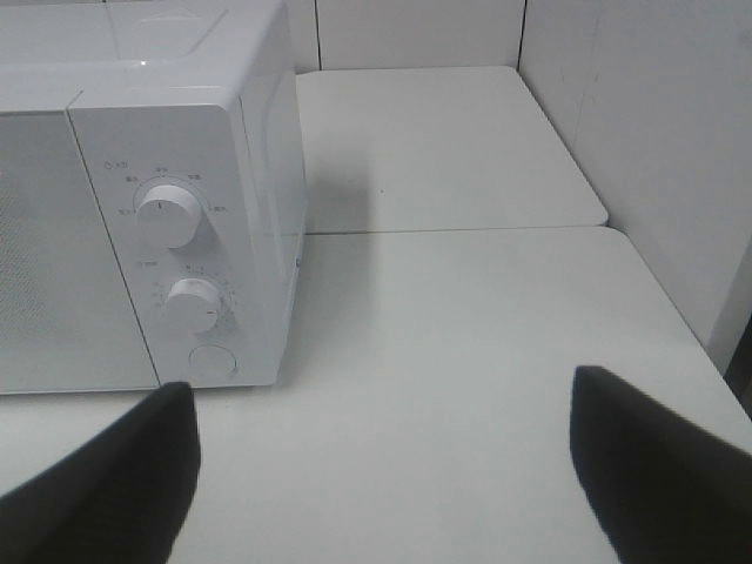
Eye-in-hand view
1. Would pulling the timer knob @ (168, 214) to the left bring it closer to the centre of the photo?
no
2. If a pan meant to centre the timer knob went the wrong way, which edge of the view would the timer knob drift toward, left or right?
left
